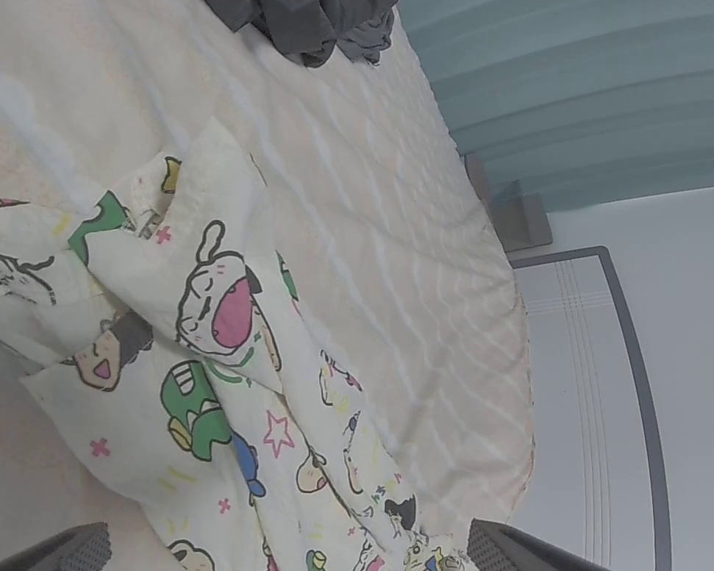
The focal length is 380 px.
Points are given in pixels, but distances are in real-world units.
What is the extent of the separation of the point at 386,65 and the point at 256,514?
763mm

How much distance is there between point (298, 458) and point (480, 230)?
973 millimetres

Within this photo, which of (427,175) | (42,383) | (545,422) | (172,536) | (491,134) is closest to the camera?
(42,383)

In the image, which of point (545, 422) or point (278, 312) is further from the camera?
point (545, 422)

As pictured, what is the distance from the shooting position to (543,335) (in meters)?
1.243

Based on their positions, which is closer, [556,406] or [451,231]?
[451,231]

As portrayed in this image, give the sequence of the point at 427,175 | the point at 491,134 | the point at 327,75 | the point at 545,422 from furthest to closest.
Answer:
1. the point at 491,134
2. the point at 545,422
3. the point at 427,175
4. the point at 327,75

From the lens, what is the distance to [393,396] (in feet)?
1.290

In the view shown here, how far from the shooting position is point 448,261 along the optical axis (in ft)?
2.314

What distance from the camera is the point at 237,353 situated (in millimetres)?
148

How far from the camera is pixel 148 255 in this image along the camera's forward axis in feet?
0.400

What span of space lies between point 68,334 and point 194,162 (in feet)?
0.255

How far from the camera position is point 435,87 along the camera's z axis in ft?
4.654

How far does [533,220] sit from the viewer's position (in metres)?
1.624

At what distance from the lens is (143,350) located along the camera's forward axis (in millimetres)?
135

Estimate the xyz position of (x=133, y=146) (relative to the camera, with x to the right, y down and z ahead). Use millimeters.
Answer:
(-107, -73, 166)

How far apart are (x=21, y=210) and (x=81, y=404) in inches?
3.00

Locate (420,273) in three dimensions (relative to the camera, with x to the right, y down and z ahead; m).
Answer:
(0.089, -0.017, 0.541)

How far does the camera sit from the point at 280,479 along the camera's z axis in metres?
0.184

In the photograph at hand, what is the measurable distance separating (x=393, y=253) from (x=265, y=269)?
0.288 metres

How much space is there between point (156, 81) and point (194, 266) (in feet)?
0.472

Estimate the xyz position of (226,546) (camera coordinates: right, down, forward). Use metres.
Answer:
(-0.061, 0.129, 0.153)
